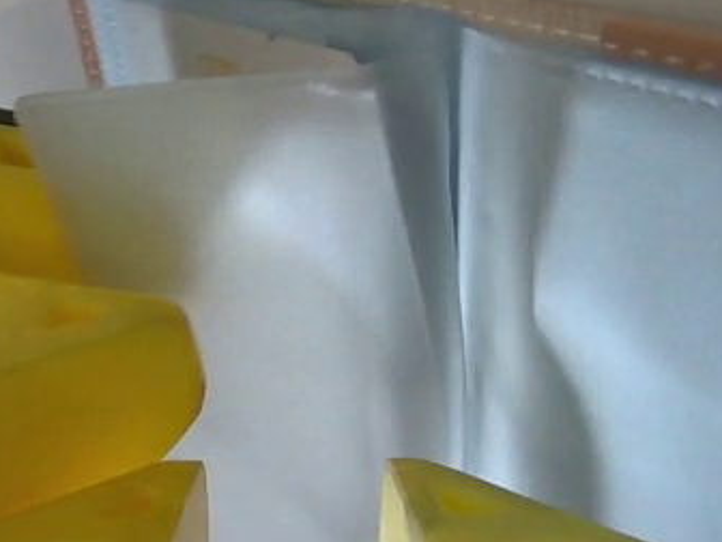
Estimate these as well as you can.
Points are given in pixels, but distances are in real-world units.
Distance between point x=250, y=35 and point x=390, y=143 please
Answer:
2.7 cm
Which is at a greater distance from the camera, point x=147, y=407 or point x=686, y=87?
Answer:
point x=147, y=407
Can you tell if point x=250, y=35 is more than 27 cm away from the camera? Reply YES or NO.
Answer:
NO
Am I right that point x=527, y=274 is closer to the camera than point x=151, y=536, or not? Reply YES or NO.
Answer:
NO
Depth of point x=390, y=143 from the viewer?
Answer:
9.6 cm
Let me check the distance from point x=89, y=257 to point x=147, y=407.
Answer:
3.1 cm
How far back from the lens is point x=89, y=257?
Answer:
11.7 cm
